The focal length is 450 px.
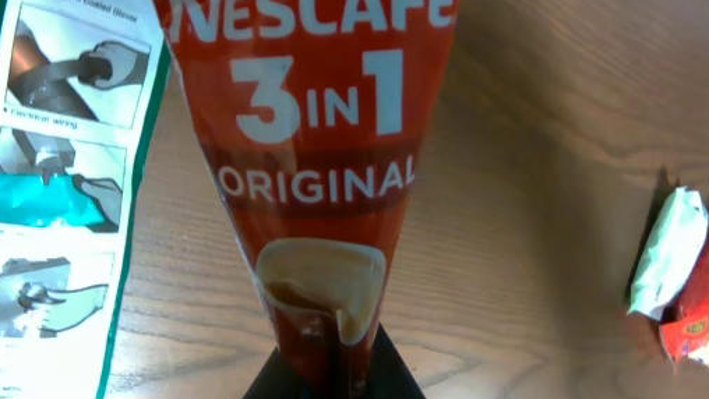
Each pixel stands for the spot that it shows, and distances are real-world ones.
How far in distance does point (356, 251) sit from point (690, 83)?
53.7 centimetres

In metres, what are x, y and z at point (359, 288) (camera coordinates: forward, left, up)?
(0.067, -0.001, -0.013)

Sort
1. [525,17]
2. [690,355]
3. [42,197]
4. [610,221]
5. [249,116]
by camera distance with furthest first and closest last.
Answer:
[690,355] > [610,221] > [525,17] > [42,197] > [249,116]

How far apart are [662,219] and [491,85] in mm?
267

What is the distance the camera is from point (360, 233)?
65 mm

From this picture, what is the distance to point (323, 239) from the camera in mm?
65

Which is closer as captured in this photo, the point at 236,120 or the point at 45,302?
the point at 236,120

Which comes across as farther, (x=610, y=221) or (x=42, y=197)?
(x=610, y=221)

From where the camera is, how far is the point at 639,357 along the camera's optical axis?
0.516 meters

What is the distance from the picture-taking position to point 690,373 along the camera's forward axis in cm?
59.4

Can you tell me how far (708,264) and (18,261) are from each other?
60.4cm

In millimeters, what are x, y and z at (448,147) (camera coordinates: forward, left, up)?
(310, -63, 36)

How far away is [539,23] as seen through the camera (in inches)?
13.17

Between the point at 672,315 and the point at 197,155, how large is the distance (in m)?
0.520

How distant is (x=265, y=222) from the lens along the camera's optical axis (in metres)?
0.065

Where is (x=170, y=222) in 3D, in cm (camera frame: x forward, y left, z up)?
(22.2, 9.2, -1.1)

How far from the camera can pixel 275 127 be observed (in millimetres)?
59

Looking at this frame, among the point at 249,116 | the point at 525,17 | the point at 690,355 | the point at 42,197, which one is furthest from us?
the point at 690,355

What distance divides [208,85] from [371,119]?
0.074 ft

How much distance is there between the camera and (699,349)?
52.7cm

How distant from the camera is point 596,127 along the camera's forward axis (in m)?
0.395

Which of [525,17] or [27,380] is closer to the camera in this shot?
[27,380]

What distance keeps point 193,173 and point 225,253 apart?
47 mm
